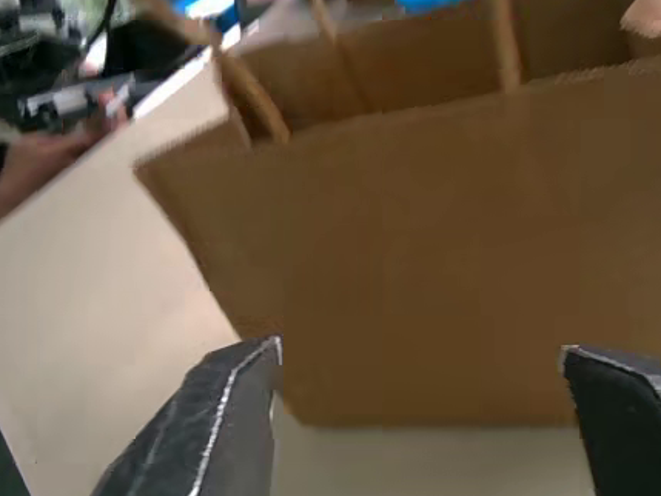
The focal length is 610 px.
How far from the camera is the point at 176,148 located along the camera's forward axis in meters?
0.23

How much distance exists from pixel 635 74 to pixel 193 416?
144 millimetres

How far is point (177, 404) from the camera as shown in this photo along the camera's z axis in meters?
0.07

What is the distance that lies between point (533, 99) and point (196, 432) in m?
0.14

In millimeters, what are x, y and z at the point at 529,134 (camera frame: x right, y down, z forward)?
(58, -33, 175)

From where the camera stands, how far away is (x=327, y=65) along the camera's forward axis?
27.4cm

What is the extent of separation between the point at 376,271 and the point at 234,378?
151 mm

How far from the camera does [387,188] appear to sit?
202 mm

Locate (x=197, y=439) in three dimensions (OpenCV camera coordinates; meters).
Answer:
(-0.014, 0.021, 0.066)

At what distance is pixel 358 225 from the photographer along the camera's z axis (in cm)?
21.5

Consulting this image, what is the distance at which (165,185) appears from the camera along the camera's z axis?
234mm

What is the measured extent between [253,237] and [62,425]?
0.772 ft

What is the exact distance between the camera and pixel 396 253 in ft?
0.71

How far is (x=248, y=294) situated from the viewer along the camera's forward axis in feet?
0.83

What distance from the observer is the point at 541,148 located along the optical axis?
0.18 metres

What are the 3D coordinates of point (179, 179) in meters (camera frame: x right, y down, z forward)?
(-0.055, -0.025, 0.230)

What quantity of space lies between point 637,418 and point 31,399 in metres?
0.43

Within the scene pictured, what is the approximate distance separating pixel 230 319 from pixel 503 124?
145 millimetres
